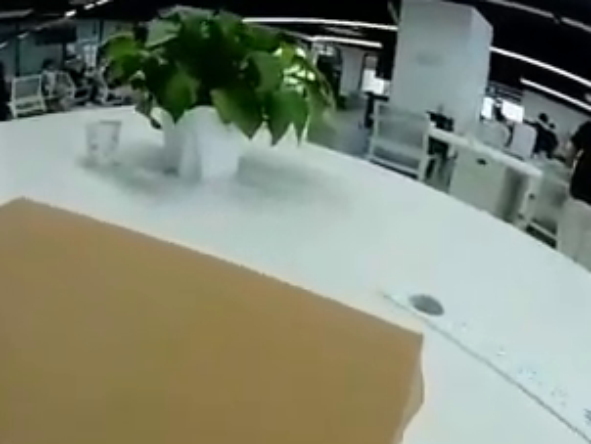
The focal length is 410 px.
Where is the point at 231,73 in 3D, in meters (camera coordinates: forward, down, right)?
(0.598, -0.228, -0.083)

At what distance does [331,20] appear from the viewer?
5794 mm

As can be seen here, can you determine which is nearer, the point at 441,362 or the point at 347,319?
the point at 347,319

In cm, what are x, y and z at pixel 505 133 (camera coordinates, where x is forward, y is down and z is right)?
(469.5, -122.0, 268.4)

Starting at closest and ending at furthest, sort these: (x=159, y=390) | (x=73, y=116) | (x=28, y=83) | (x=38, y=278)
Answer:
(x=159, y=390)
(x=38, y=278)
(x=73, y=116)
(x=28, y=83)

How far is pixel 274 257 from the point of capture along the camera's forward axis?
0.453 metres

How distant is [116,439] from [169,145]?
25.69 inches

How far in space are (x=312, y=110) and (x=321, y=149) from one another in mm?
514

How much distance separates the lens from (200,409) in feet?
0.372

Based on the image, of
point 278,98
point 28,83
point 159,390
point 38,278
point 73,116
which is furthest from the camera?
point 28,83

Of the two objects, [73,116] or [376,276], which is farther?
[73,116]

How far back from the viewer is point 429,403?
27.7 centimetres

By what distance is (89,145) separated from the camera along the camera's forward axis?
2.314 ft

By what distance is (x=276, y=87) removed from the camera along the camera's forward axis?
0.619m

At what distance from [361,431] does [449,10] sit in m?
5.757

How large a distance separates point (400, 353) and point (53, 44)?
7139mm

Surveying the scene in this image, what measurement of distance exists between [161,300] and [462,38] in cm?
560.4

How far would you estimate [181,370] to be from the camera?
127mm

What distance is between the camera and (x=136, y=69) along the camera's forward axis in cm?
60.2

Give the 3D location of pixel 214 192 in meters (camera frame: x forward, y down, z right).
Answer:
(0.634, -0.046, -0.123)

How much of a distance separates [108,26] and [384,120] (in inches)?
200.99

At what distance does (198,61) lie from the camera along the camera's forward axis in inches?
22.71
